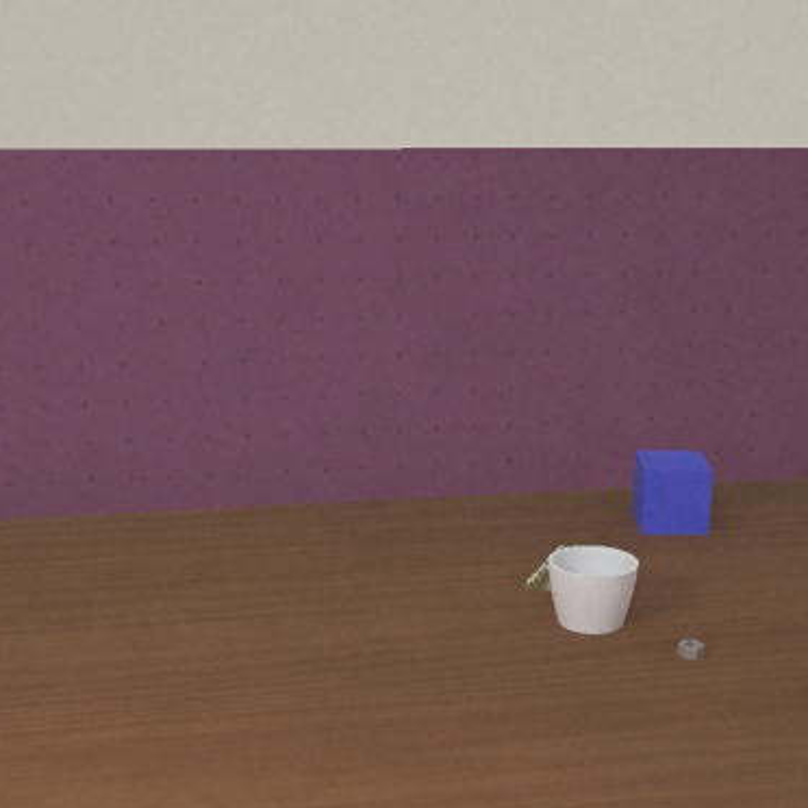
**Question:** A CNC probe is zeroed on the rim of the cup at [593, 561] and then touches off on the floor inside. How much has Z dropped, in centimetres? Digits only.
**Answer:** 3.6

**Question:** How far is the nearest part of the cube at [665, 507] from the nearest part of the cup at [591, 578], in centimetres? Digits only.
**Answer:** 14.3

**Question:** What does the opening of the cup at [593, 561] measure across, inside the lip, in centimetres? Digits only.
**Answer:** 4.9

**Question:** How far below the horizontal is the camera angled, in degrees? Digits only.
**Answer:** 14

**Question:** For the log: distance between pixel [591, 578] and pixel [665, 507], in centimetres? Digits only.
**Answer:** 20.3

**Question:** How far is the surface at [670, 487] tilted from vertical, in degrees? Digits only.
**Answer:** 0

